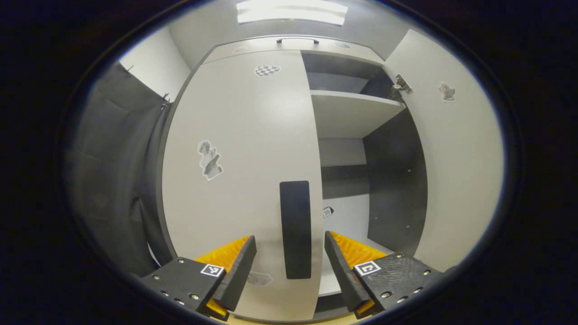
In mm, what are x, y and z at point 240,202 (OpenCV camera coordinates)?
(-61, 56, 174)

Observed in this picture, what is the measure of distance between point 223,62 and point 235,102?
187 millimetres

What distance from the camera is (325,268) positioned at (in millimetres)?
307

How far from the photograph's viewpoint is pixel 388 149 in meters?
0.365

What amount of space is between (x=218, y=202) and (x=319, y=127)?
36.4cm

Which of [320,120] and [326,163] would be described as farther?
[326,163]

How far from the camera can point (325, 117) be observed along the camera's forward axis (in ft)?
1.164

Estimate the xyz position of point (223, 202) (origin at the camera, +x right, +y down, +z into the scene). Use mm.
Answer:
(-86, 58, 173)

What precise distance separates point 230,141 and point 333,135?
399mm

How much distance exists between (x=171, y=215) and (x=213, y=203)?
0.098 metres

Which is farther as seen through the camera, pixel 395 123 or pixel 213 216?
pixel 395 123

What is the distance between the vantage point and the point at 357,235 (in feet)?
1.519

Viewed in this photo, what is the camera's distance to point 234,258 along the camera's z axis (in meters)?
0.089

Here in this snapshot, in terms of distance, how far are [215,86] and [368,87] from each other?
481mm

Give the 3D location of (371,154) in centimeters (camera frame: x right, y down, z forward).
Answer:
(30.8, -4.4, 46.8)

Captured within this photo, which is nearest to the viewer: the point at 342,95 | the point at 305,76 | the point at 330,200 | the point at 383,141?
the point at 305,76

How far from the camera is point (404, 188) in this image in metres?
0.291

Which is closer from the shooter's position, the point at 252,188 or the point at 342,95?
the point at 252,188

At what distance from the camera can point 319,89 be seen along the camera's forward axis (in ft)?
1.460

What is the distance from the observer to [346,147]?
1.713ft

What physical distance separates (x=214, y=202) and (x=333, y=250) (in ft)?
0.525

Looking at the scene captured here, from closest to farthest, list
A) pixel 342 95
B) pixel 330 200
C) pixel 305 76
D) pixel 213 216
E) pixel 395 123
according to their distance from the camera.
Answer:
1. pixel 213 216
2. pixel 305 76
3. pixel 342 95
4. pixel 395 123
5. pixel 330 200

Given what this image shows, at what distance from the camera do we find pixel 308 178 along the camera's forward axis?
0.584ft
